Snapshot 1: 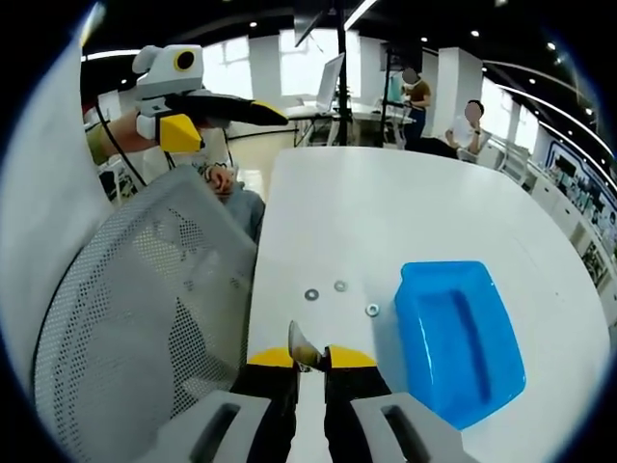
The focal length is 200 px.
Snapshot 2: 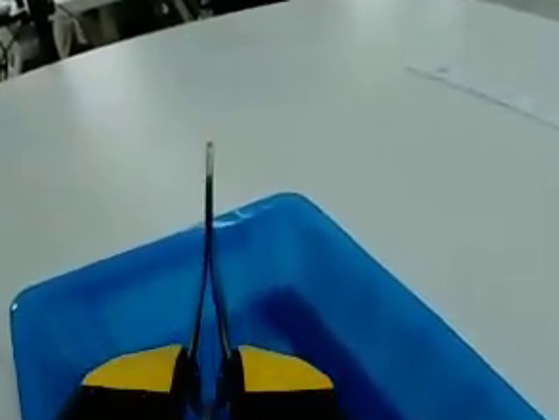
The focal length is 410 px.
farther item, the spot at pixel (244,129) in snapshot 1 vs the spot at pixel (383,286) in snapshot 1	spot at pixel (244,129) in snapshot 1
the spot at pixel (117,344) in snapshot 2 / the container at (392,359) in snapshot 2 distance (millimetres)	107
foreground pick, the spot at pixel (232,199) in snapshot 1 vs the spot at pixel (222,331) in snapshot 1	spot at pixel (222,331) in snapshot 1
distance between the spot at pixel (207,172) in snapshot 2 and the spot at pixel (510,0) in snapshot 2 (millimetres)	2536
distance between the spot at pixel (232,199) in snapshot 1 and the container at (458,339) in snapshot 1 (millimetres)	855
